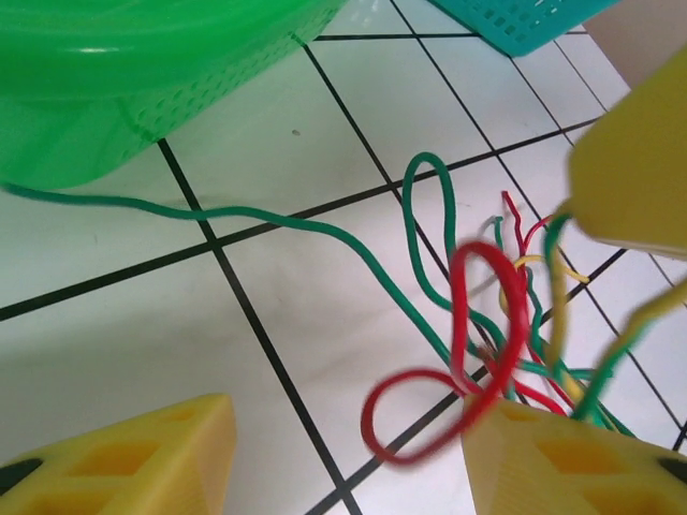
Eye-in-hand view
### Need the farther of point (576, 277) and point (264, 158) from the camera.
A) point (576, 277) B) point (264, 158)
A

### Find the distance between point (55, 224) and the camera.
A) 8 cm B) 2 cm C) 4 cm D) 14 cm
D

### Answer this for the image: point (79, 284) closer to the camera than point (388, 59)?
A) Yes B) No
A

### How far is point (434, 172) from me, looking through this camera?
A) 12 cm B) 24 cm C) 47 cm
B

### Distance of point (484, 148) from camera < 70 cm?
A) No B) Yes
B

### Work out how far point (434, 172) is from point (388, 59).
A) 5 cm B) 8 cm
B

